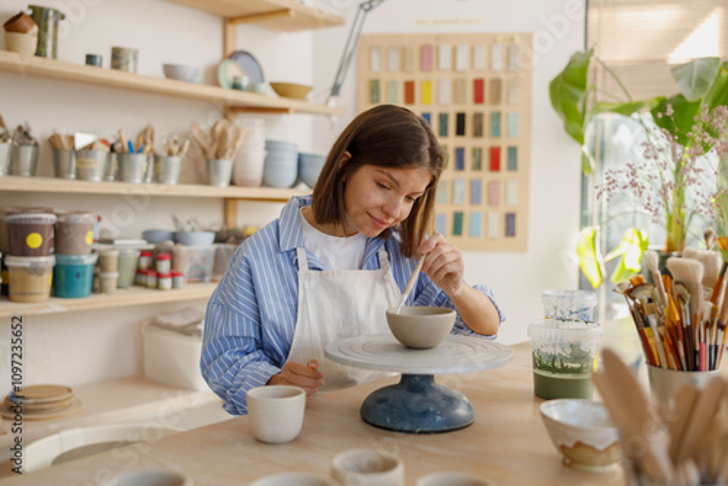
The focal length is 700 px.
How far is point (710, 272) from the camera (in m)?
1.34
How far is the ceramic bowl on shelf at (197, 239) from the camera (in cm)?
271.5
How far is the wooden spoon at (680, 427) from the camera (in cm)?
67.7
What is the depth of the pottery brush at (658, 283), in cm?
117.2
